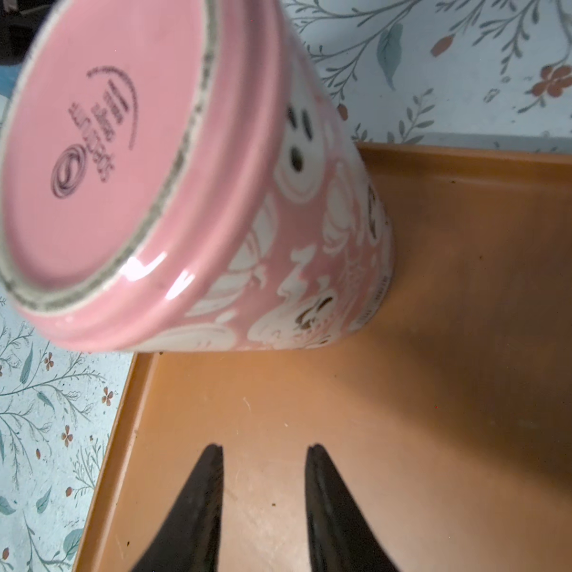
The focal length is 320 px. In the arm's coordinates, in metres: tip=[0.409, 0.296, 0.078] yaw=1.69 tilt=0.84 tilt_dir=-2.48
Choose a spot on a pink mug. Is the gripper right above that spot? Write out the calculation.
Pink mug: at (190, 223)
Going straight down, the gripper lands at: (328, 423)
Error right in the picture ≈ 0.020 m (measured parallel to the ground, though from here the point appears left of the landing spot)
Error up in the picture ≈ 0.046 m
Picture right, in the arm's axes = (cos(yaw), sin(yaw)) = (cos(1.69), sin(1.69)) = (-0.119, 0.993)
Picture up, in the arm's axes = (-sin(yaw), cos(yaw)) = (-0.993, -0.119)
Move = error right × picture right + error up × picture up = 0.020 × (-0.119, 0.993) + 0.046 × (-0.993, -0.119) = (-0.048, 0.014) m
Goal = tip + move = (0.409, 0.296) + (-0.048, 0.014) = (0.361, 0.310) m
Distance to move = √((-0.048)² + 0.014²) = 0.050 m
Lined up (within 0.02 m)? 0.050 ≥ 0.02, so no
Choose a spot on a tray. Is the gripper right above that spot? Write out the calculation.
Tray: at (524, 413)
Going straight down, the gripper lands at: (328, 423)
Error right in the picture ≈ 0.073 m
Error up in the picture ≈ 0.009 m
Picture right, in the arm's axes = (cos(yaw), sin(yaw)) = (cos(1.69), sin(1.69)) = (-0.119, 0.993)
Picture up, in the arm's axes = (-sin(yaw), cos(yaw)) = (-0.993, -0.119)
Move = error right × picture right + error up × picture up = 0.073 × (-0.119, 0.993) + 0.009 × (-0.993, -0.119) = (-0.018, 0.071) m
Goal = tip + move = (0.409, 0.296) + (-0.018, 0.071) = (0.391, 0.367) m
Distance to move = √((-0.018)² + 0.071²) = 0.073 m
Lined up (within 0.02 m)? 0.073 ≥ 0.02, so no
